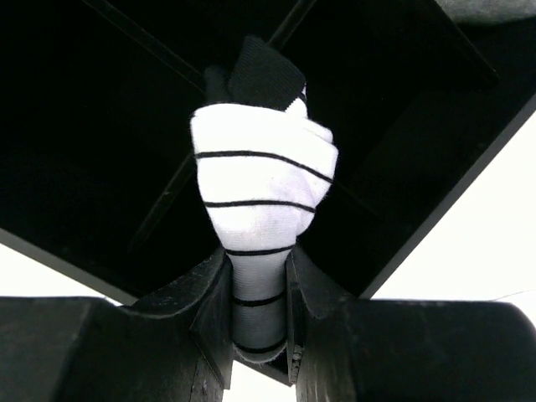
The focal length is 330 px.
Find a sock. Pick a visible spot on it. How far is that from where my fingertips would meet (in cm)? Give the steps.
Where the fingertips would meet: pixel (263, 240), depth ≈ 14.9 cm
Sock: pixel (266, 159), depth ≈ 10.5 cm
Forward = object depth − fingertip depth = 10.5 − 14.9 = -4.4 cm
Right of the fingertips ≈ 0.3 cm
Down from the fingertips ≈ -3.1 cm
Total distance = √(forward² + right² + down²) = √((-4.4)² + 0.3² + (-3.1)²) = 5.4 cm
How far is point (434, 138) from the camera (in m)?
0.152
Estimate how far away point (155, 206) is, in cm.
13.7
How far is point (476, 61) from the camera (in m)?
0.135
